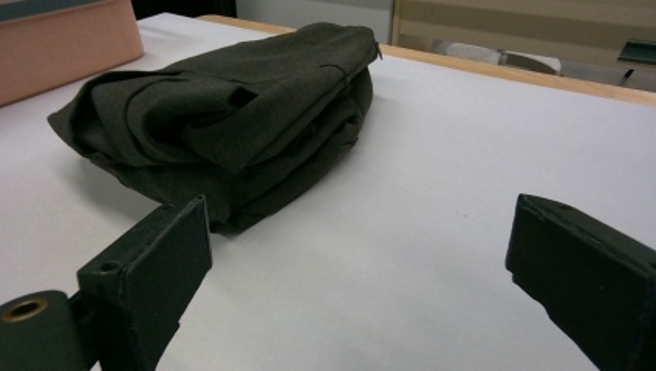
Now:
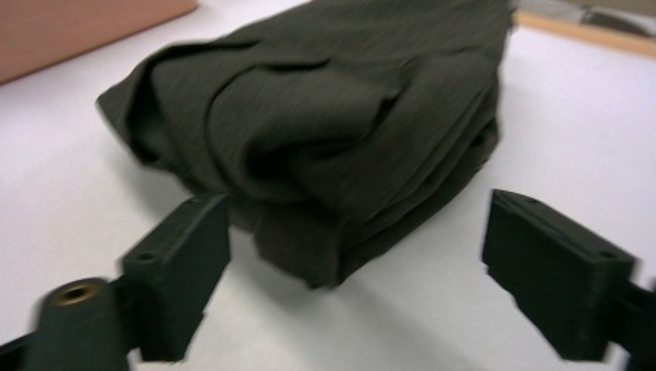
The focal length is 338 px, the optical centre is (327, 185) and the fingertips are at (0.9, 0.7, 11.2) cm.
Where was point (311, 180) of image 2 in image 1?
[195, 141]
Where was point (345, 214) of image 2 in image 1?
[222, 165]
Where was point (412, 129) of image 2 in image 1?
[269, 110]
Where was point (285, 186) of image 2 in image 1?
[182, 151]
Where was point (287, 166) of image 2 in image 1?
[180, 136]
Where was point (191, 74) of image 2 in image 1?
[119, 87]
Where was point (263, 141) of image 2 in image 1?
[157, 113]
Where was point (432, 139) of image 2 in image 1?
[286, 118]
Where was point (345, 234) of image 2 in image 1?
[236, 191]
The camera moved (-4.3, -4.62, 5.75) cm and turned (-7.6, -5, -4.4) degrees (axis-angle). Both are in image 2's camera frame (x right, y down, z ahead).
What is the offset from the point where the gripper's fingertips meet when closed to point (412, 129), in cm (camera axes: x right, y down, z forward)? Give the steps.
In image 1: (269, 110)
Lens distortion: small
Without the rotation = (269, 110) rotated by (7.6, 5, 4.4) degrees = (305, 59)
Parallax in x = 305 − 412 = -107 px
Pixels from centre = 305 − 327 = -22 px
Depth = (focal length × move right − pixels from centre × move ahead) ÷ parallax = (338 × (-4.3) − (-22) × 5.75) ÷ (-107) = (-1453.4 − (-126.5)) ÷ (-107) = -1326.9 ÷ (-107) = 12.4 cm
Right of the camera = (x − centre x) × depth ÷ focal length = (412 − 327) × 12.4 ÷ 338 = 3.1 cm
Down from the camera = (y − centre y) × depth ÷ focal length = (129 − 185) × 12.4 ÷ 338 = -2.1 cm
Offset = (right, down, depth) − fingertips = (3.1, -2.1, 12.4) − (0.9, 0.7, 11.2) = (2.2, -2.8, 1.2) cm
If I closed now, would that point be between the fingertips? no
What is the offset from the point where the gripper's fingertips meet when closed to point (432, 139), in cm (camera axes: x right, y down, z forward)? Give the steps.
In image 1: (286, 118)
Lens distortion: small
Without the rotation = (286, 118) rotated by (7.6, 5, 4.4) degrees = (322, 69)
Parallax in x = 322 − 432 = -110 px
Pixels from centre = 322 − 327 = -5 px
Depth = (focal length × move right − pixels from centre × move ahead) ÷ parallax = (338 × (-4.3) − (-5) × 5.75) ÷ (-110) = (-1453.4 − (-28.75)) ÷ (-110) = -1424.65 ÷ (-110) = 13.0 cm
Right of the camera = (x − centre x) × depth ÷ focal length = (432 − 327) × 13.0 ÷ 338 = 4.0 cm
Down from the camera = (y − centre y) × depth ÷ focal length = (139 − 185) × 13.0 ÷ 338 = -1.8 cm
Offset = (right, down, depth) − fingertips = (4.0, -1.8, 13.0) − (0.9, 0.7, 11.2) = (3.1, -2.5, 1.8) cm
If I closed now, would that point be between the fingertips? no
